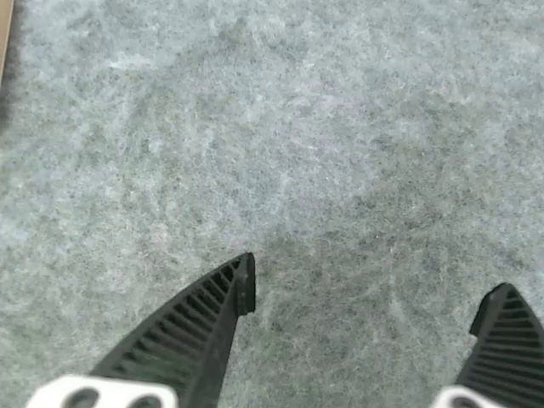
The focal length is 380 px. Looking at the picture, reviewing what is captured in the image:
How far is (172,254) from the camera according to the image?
14.6 centimetres

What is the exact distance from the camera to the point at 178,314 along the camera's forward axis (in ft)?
0.311

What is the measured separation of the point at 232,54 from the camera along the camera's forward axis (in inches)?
6.53

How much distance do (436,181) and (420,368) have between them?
0.248 feet

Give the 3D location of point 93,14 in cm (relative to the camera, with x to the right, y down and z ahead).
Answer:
(-7.9, -8.1, 16.3)

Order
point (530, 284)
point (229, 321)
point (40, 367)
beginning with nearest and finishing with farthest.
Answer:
point (229, 321), point (40, 367), point (530, 284)

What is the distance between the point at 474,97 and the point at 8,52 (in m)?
0.201

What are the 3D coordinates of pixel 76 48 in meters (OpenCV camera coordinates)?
(-0.084, -0.065, 0.159)

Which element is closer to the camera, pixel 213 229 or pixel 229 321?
pixel 229 321

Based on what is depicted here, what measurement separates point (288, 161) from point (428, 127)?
6.5cm

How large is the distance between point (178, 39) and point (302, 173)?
0.258 ft

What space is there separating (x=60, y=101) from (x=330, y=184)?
113 millimetres

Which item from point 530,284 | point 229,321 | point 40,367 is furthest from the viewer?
point 530,284

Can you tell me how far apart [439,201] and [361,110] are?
51 mm

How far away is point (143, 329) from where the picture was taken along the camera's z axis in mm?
88

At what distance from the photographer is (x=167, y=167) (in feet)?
0.500

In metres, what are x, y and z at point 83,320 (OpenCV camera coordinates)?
(-0.070, 0.041, 0.138)

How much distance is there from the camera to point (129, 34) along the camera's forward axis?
0.163m

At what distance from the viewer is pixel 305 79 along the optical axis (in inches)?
6.58

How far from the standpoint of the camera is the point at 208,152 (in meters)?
0.155

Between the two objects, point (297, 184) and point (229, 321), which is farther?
point (297, 184)

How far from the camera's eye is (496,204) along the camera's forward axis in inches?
6.49

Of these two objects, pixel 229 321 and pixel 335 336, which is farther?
pixel 335 336
